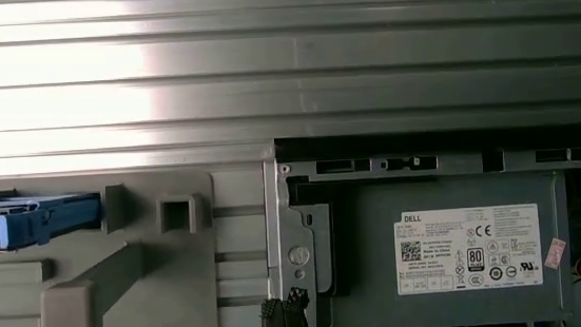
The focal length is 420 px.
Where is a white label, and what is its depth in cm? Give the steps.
Pixel: (483, 248)
Opposite edges: (395, 254), (540, 244)
Span in the image = sqrt((540 - 395)^2 + (254 - 244)^2) = 145 px
True span: about 7.7 cm
Depth = focal length * true span / span in the image = 420 * 7.7 / 145 = 22.3 cm
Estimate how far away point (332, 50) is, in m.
0.38
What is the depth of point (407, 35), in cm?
37.7
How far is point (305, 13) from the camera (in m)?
0.38
